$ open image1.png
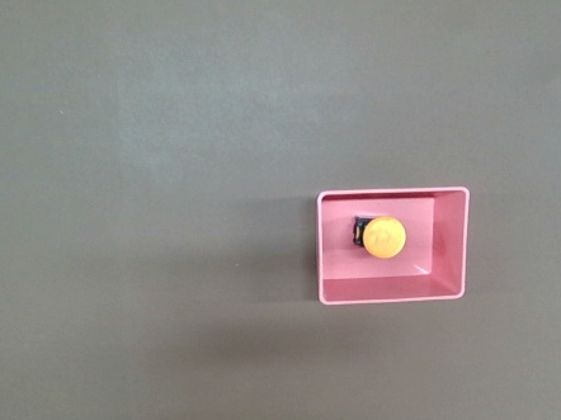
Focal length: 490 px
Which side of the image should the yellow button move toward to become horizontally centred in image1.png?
Left

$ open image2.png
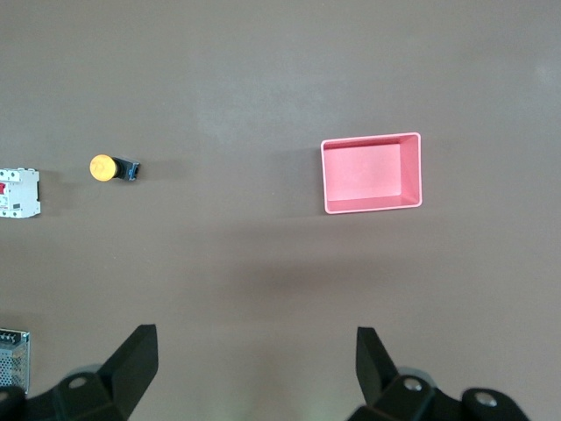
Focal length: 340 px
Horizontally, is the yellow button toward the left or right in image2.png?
Left

